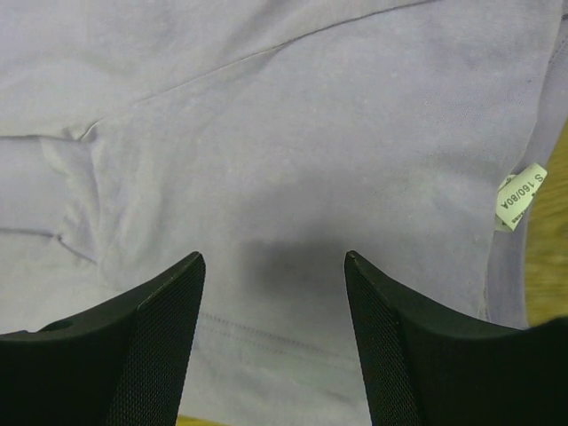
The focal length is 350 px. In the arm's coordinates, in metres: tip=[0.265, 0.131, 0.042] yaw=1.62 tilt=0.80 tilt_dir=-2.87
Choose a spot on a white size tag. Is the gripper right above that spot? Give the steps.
White size tag: pixel (519, 195)
Where the gripper would land: (287, 248)
Error right in the image ≈ 0.104 m
Error up in the image ≈ 0.027 m
Image right, in the arm's axes = (cos(yaw), sin(yaw)) = (cos(1.62), sin(1.62)) = (-0.049, 0.999)
Image up, in the arm's axes = (-sin(yaw), cos(yaw)) = (-0.999, -0.049)
Move = error right · image right + error up · image up = 0.104 · (-0.049, 0.999) + 0.027 · (-0.999, -0.049) = (-0.032, 0.103) m
Target = tip + move = (0.265, 0.131) + (-0.032, 0.103) = (0.233, 0.234) m
Distance to move = √((-0.032)² + 0.103²) = 0.108 m
Lined up (within 0.02 m)? 0.108 ≥ 0.02, so no
